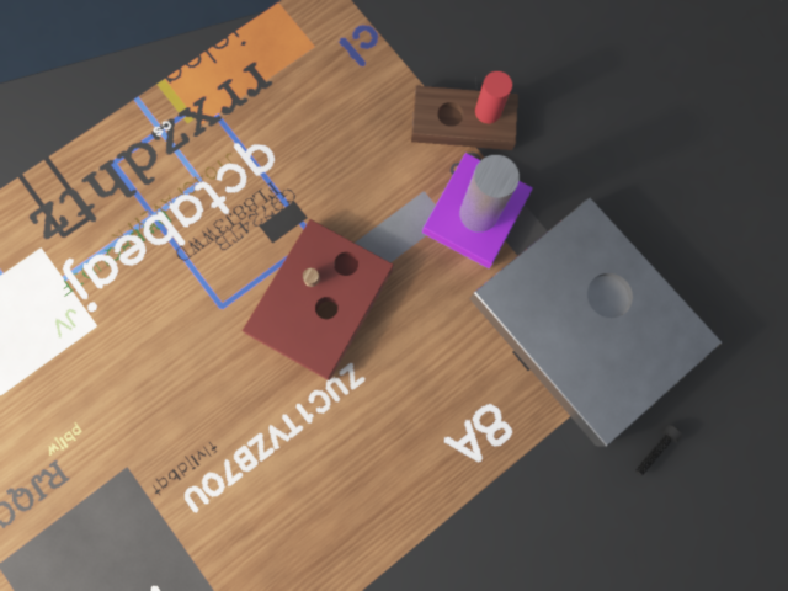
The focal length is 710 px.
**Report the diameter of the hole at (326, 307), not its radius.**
Around 1.5 cm.

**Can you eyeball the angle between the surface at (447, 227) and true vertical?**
Around 90°.

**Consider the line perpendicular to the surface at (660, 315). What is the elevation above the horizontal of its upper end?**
Around 90°.

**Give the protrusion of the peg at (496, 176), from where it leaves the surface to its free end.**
Around 6.9 cm.

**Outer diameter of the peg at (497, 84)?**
Around 1.8 cm.

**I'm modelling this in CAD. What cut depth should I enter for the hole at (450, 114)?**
Around 0.7 cm.

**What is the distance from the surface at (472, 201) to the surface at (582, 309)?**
Around 10.1 cm.

